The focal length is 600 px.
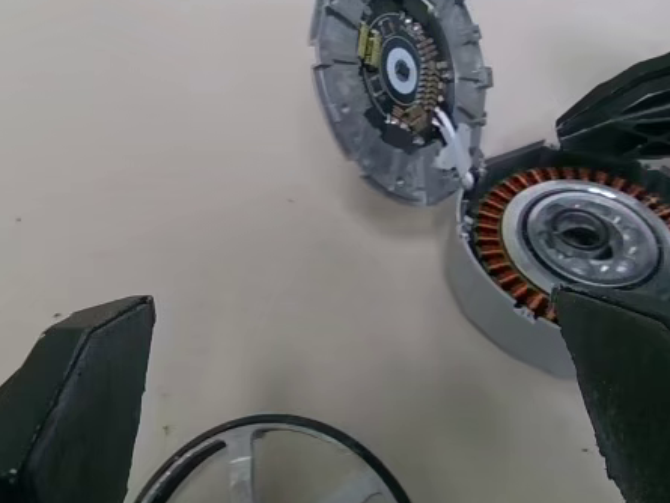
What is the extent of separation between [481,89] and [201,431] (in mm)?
156

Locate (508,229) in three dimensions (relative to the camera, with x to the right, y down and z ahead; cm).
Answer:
(5.9, -0.7, 20.9)

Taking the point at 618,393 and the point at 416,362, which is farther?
the point at 416,362

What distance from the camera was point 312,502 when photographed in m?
0.168

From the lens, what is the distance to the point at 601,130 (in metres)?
0.200

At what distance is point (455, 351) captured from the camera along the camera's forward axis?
0.203 meters

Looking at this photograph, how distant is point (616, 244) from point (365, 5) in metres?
0.114

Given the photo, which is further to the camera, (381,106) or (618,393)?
(381,106)

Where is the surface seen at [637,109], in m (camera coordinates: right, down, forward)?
(0.093, -0.044, 0.191)

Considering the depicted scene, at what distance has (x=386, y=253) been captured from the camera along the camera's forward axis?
0.742 feet

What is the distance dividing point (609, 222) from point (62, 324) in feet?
0.615

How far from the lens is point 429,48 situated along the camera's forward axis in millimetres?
208

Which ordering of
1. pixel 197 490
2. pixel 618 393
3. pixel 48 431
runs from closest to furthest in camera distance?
1. pixel 48 431
2. pixel 618 393
3. pixel 197 490

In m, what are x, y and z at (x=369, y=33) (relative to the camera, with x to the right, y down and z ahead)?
(0.011, -0.068, 0.187)

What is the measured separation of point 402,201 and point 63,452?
0.472ft

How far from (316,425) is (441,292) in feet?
0.245

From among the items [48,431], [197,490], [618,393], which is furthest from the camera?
[197,490]

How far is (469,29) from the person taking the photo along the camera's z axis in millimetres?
219

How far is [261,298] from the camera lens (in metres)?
0.209

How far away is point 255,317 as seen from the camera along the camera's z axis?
0.670 feet

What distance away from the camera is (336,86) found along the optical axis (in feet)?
0.560
